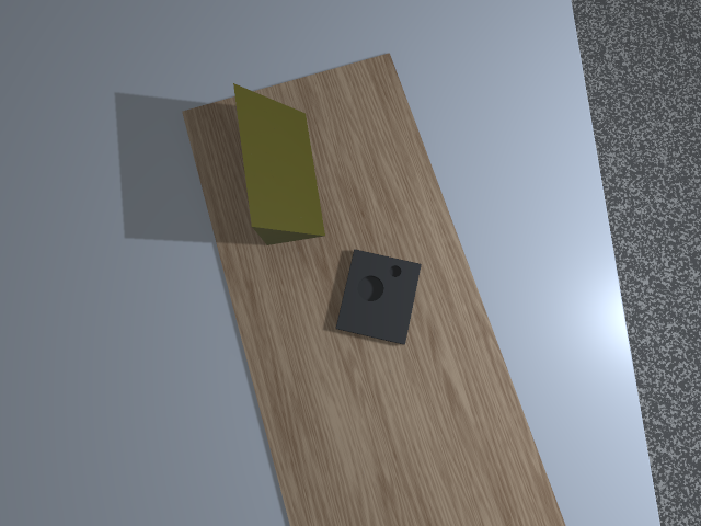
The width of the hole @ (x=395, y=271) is 1.1 cm.
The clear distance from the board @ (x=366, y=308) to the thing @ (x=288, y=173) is 3.2 cm.
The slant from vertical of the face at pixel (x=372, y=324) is 90 degrees.
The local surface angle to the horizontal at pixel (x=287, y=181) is 49 degrees.
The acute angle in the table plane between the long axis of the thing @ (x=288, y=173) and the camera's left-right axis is 81 degrees.
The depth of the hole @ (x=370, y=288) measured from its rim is 0.7 cm.
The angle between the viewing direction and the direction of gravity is 11 degrees.
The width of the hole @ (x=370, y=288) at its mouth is 2.5 cm.
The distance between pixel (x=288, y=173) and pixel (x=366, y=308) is 14.7 cm.
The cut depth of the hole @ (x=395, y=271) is 0.5 cm.
